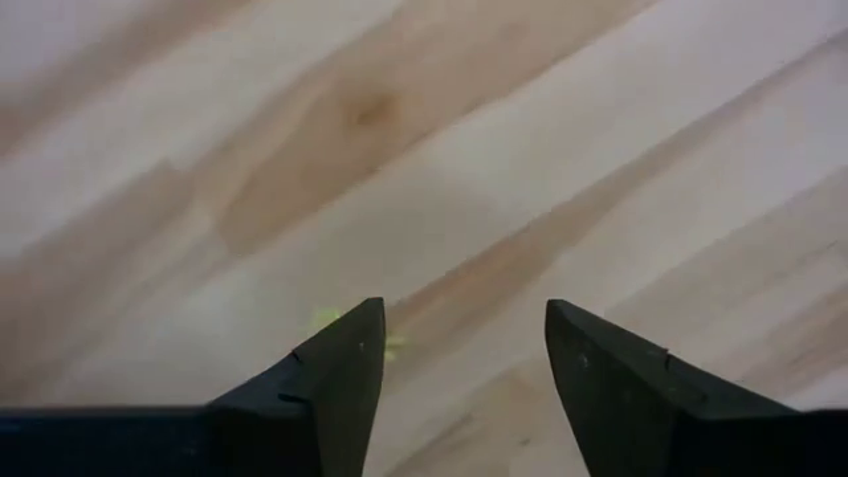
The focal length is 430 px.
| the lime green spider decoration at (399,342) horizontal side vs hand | left |
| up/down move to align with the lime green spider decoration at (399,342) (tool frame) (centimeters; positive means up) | -3.8 |
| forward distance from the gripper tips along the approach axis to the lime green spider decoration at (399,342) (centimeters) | 4.6 |
